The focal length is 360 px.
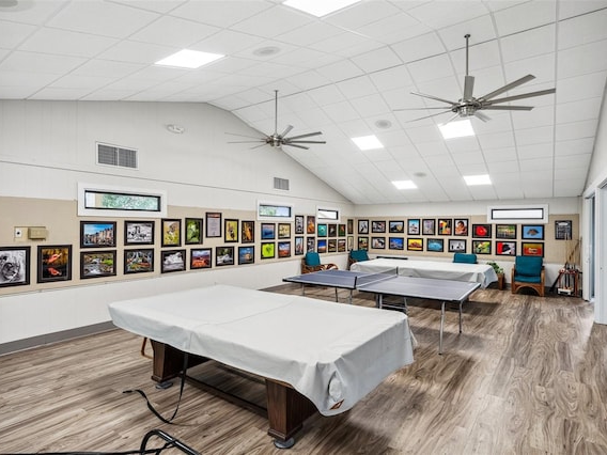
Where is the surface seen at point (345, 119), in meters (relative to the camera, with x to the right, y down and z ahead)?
(0.89, -2.27, 7.50)

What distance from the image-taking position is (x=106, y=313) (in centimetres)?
597

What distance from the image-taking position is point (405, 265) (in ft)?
29.1

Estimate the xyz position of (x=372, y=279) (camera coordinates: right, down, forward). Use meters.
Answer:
(1.35, 1.01, 6.97)

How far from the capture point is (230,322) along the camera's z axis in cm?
328

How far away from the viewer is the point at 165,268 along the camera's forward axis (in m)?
6.88

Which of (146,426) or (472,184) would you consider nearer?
(146,426)

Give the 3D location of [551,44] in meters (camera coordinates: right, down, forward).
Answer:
(3.31, -2.44, 4.73)

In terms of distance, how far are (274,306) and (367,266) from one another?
5.39m

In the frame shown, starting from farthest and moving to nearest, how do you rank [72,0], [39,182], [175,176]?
[175,176] > [39,182] > [72,0]

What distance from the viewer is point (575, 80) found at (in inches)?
211

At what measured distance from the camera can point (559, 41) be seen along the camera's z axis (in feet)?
15.3

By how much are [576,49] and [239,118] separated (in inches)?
250

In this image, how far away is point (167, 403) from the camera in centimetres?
356

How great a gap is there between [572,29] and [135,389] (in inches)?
263

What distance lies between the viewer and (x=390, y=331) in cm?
308

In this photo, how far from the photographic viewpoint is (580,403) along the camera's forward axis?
11.5ft

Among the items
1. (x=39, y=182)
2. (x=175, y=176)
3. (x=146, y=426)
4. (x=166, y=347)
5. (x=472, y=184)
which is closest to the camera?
(x=146, y=426)

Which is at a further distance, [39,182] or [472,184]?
[472,184]

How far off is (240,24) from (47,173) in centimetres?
373

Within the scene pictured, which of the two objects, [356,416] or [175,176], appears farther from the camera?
[175,176]

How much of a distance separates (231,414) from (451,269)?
6.20m

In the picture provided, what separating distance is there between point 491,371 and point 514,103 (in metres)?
4.58
